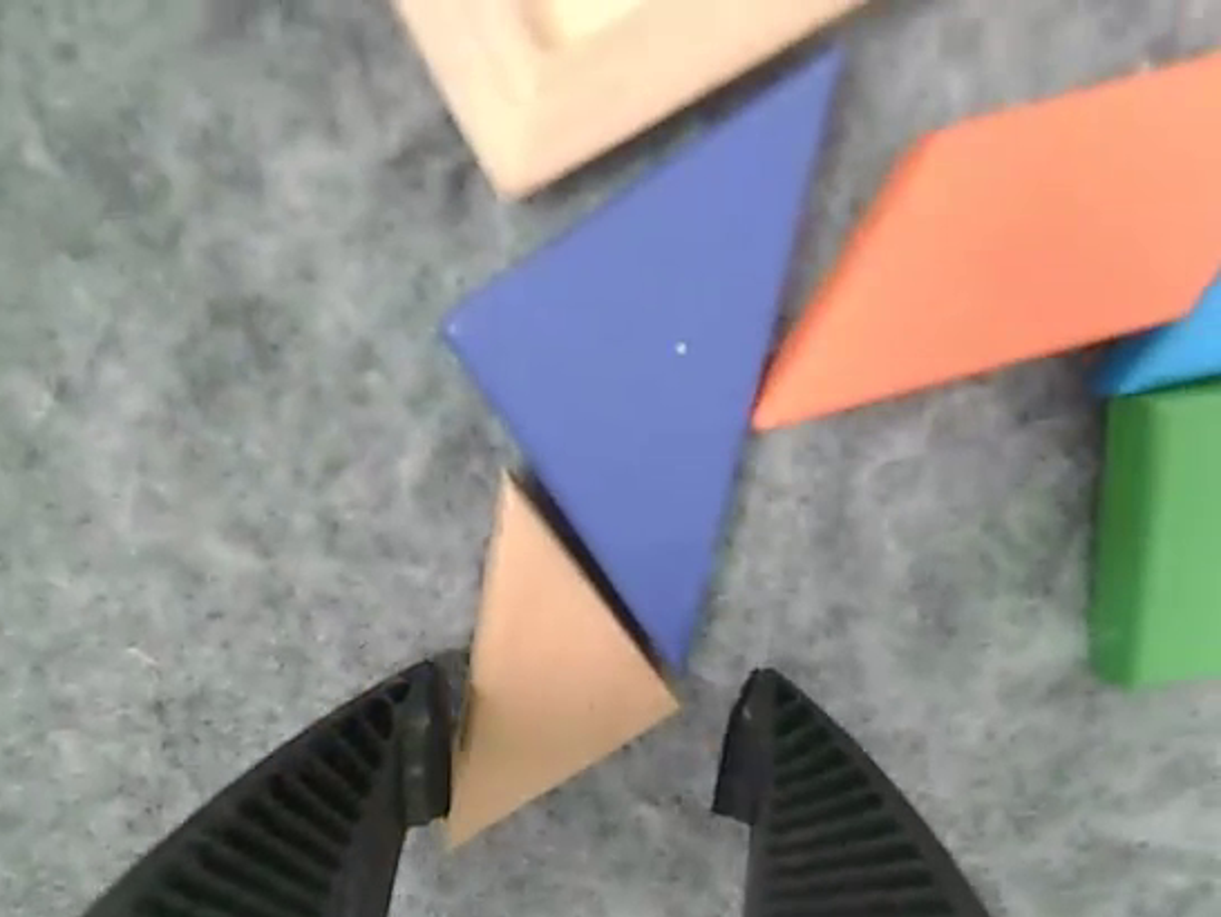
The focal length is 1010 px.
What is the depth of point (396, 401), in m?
0.11
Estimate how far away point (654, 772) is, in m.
0.13
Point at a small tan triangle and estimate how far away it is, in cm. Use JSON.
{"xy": [540, 685], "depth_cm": 11.5}
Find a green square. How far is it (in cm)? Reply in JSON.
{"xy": [1157, 537], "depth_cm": 11.5}
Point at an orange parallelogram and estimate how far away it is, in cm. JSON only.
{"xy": [1009, 233], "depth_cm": 10.5}
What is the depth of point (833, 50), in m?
0.10
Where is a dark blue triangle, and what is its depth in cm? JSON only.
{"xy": [674, 401], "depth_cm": 10.7}
